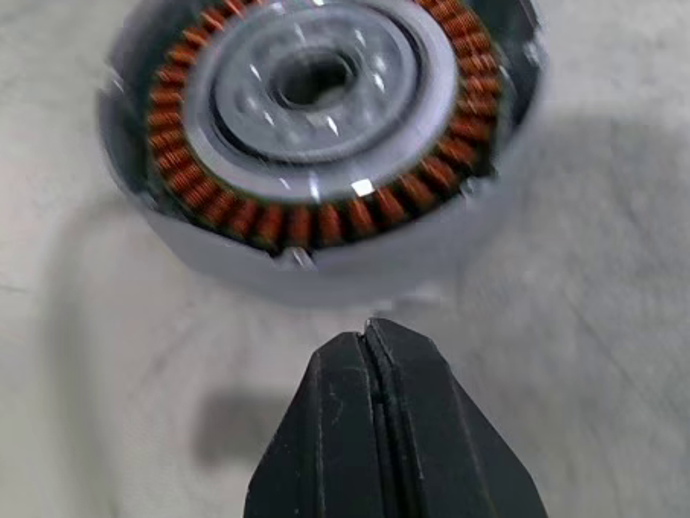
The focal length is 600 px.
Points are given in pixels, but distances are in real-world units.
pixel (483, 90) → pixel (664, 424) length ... 7.2 cm
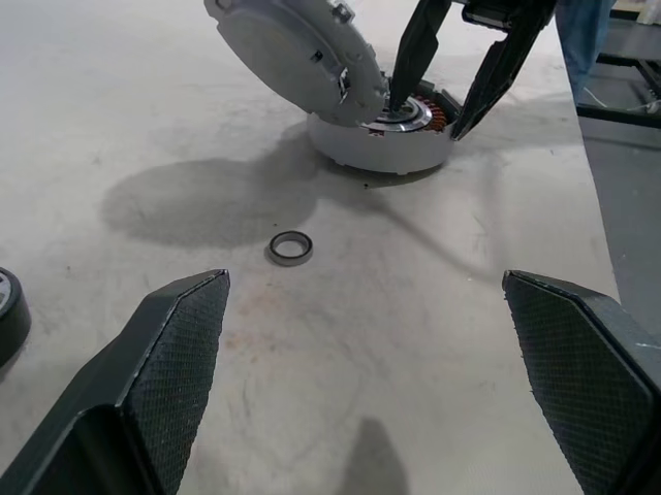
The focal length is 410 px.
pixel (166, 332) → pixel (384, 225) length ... 15.2 cm
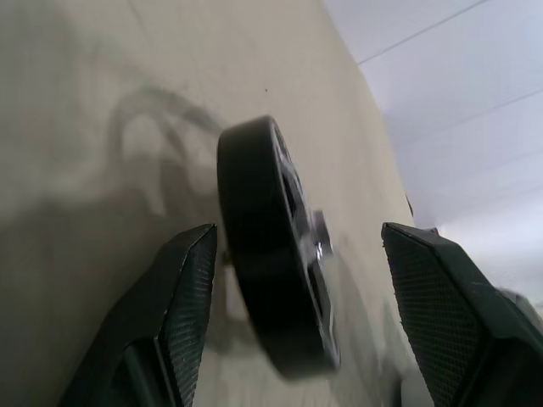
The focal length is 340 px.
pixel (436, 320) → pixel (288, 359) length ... 3.7 cm
